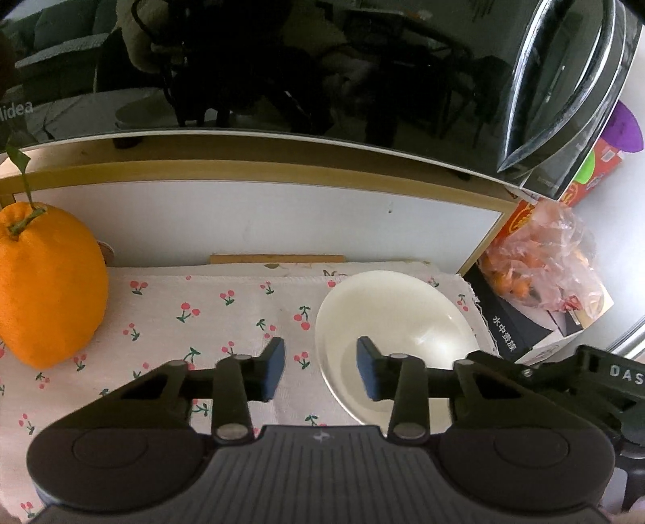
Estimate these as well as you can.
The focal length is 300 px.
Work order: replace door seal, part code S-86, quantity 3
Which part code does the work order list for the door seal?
The work order lists part code S-86.
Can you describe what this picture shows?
A dark robot gripper reaches toward a pale bowl on a cherry-print cloth, with an orange fruit-like object on the left, a bag and boxes on the right, and a glossy black Midea appliance above.
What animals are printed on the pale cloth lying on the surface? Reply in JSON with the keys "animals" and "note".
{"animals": null, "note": "The cloth is printed with small red cherries and green leaves, not animals."}
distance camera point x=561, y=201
About 38.5 cm from the camera.
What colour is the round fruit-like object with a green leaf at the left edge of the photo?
Orange
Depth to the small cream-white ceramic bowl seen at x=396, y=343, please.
It's roughly 20.2 cm from the lens.
